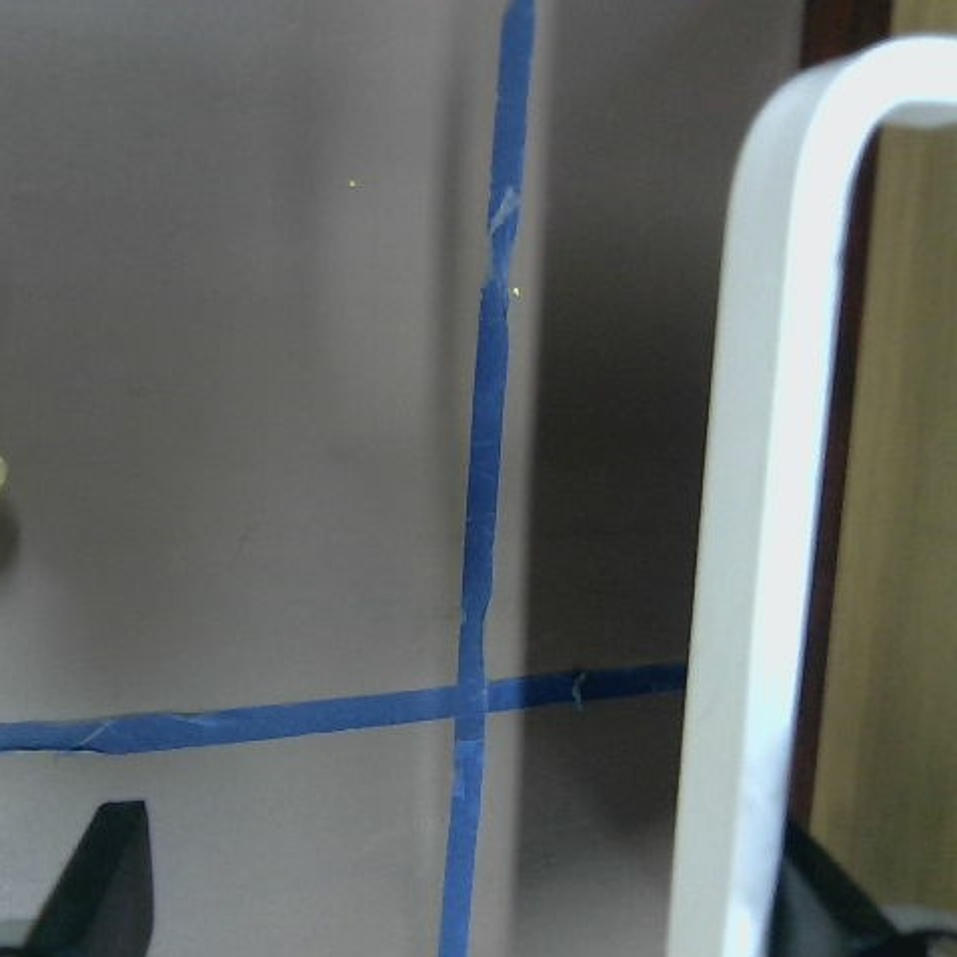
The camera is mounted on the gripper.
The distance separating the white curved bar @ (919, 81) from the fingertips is 143 millimeters.
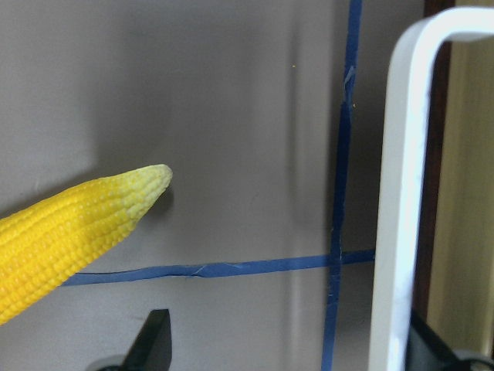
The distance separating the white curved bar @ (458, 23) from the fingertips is 131 millimeters.
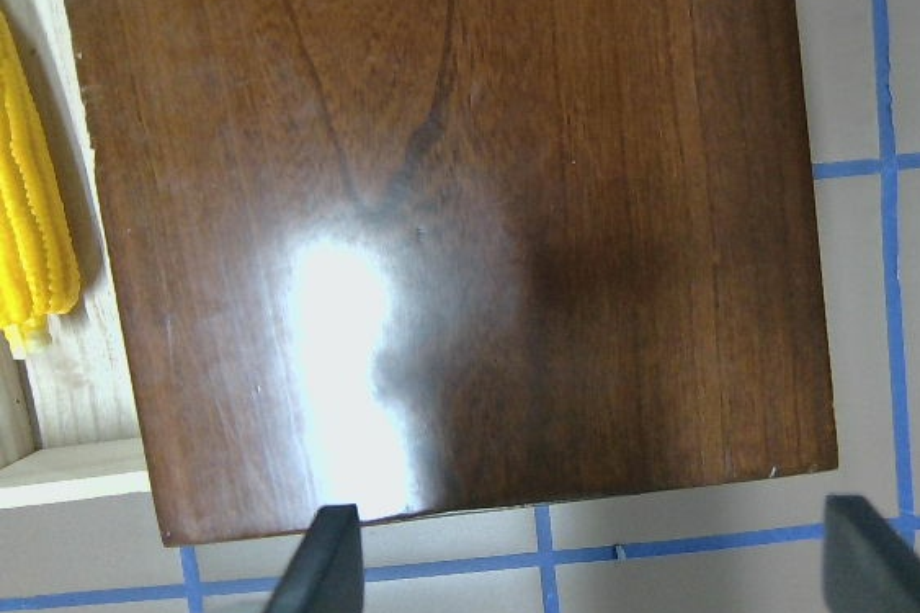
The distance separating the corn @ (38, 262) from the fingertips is 296 millimeters.
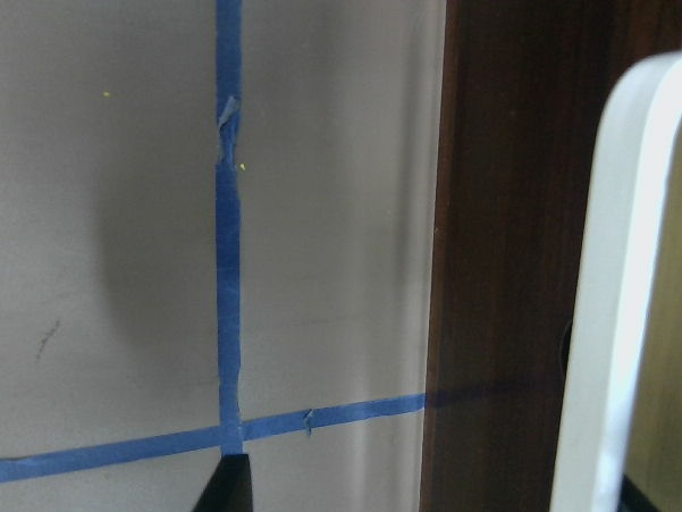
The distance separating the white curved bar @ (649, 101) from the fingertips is 117 millimeters.
